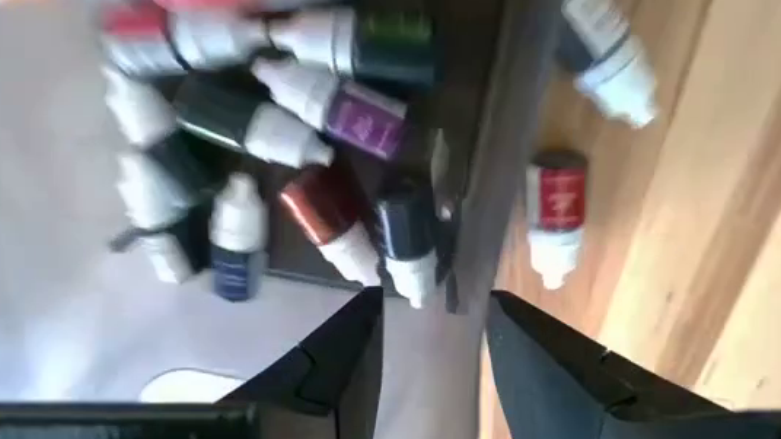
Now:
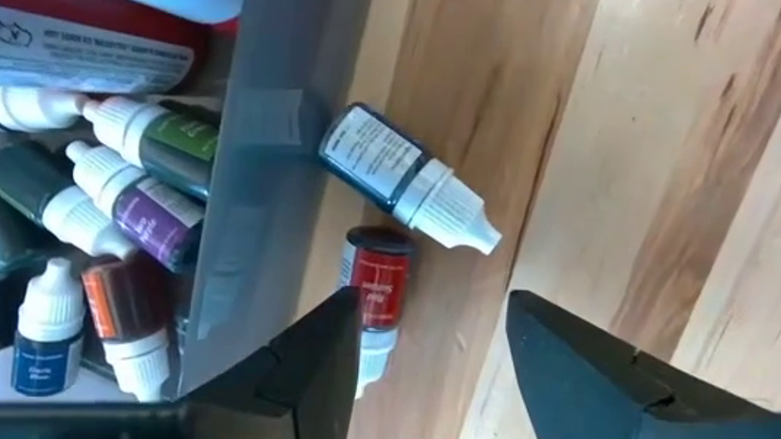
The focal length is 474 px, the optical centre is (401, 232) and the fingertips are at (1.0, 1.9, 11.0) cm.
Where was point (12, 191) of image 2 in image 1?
[209, 126]
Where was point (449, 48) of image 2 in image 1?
out of view
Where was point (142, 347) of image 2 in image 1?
[348, 240]
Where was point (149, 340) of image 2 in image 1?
[349, 235]
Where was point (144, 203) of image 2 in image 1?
[356, 105]
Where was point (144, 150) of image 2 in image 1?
[359, 52]
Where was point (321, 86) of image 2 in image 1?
out of view
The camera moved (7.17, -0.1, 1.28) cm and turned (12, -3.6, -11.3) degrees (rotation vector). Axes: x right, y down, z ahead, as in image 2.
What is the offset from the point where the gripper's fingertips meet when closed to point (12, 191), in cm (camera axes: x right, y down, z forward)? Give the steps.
Same point in image 1: (209, 126)
Lens distortion: small
Without the rotation = (209, 126) rotated by (-12, 3.6, 11.3) degrees = (262, 197)
Disparity in x = 262 - 12 = 250 px
Pixels from centre = 262 - 401 = -139 px
Depth = (focal length × move right - pixels from centre × move ahead) / disparity = (474 × 7.17 - (-139) × 1.28) / 250 = (3398.58 - (-177.92)) / 250 = 3576.5 / 250 = 14.3 cm
Right of the camera ≈ -11.9 cm
Down from the camera ≈ -1.2 cm
From the fingertips = (right, down, depth) - fingertips = (-11.9, -1.2, 14.3) - (1.0, 1.9, 11.0) = (-12.9, -3.1, 3.3) cm
Between the fingers? no
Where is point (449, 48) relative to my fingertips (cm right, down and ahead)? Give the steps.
Same point in image 1: out of view, so can't triangulate
Estimated depth ≈ 11.8 cm
Right of the camera = (x - centre x) × depth / focal length = (449 - 401) × 11.8 / 474 = 1.2 cm
Down from the camera = (y - centre y) × depth / focal length = (48 - 232) × 11.8 / 474 = -4.6 cm
From the fingertips = (right, down, depth) - fingertips = (1.2, -4.6, 11.8) - (1.0, 1.9, 11.0) = (0.2, -6.5, 0.8) cm
Between the fingers? no
